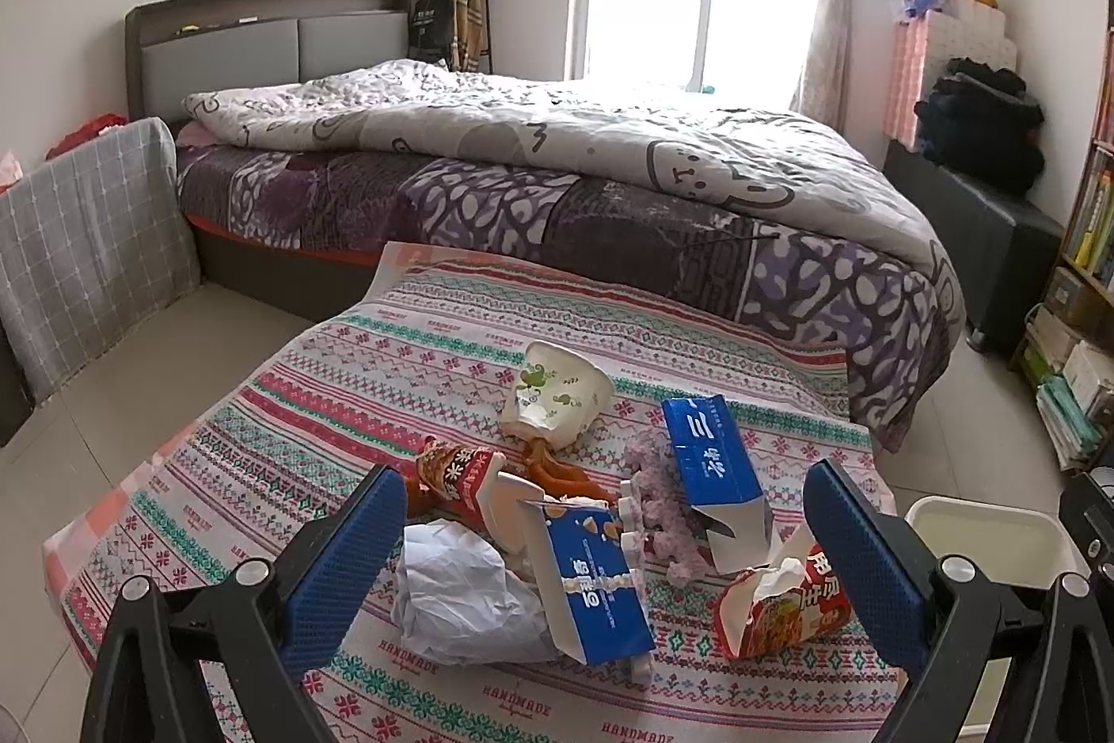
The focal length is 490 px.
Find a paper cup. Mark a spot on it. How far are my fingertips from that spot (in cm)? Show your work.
Where the fingertips would meet: at (605, 460), depth ≈ 13.1 cm
Paper cup: at (560, 395), depth ≈ 38.8 cm
Ahead = object depth − fingertip depth = 38.8 − 13.1 = 25.7 cm
Right of the fingertips ≈ -3.6 cm
Down from the fingertips ≈ 1.5 cm
Straight-line distance = √(ahead² + right² + down²) = √(25.7² + (-3.6)² + 1.5²) = 26.0 cm
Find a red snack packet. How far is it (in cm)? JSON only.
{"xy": [782, 601], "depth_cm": 23.1}
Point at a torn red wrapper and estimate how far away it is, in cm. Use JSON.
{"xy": [458, 474], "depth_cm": 27.6}
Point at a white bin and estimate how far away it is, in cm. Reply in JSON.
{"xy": [988, 546], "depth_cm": 33.1}
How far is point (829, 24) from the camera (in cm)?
182.6
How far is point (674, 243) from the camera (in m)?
0.596
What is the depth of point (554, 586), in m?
0.223
